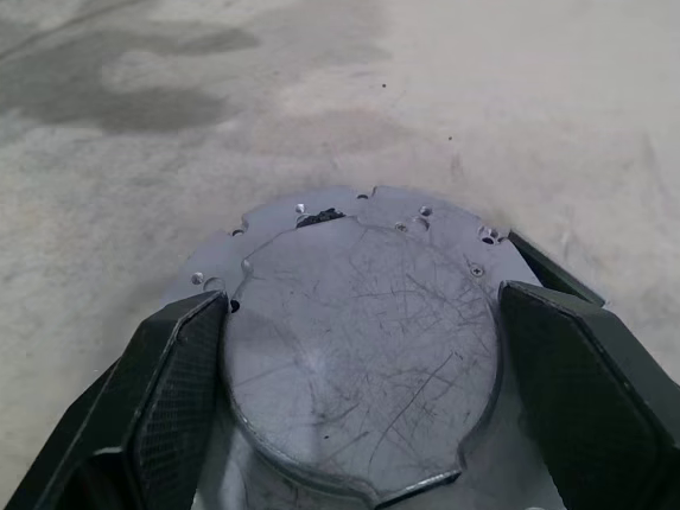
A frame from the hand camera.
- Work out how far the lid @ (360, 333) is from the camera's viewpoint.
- 9.6 cm.
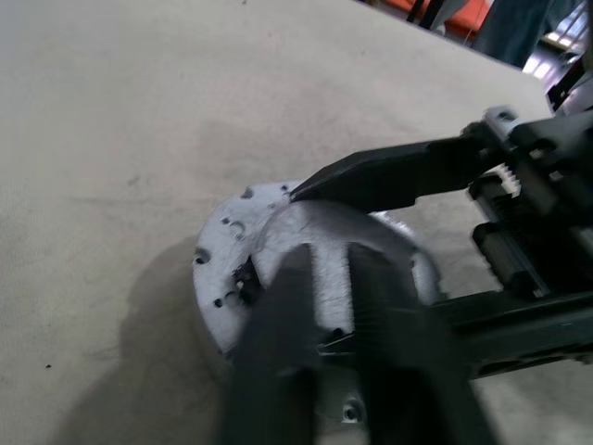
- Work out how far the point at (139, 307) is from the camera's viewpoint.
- 13.0 cm.
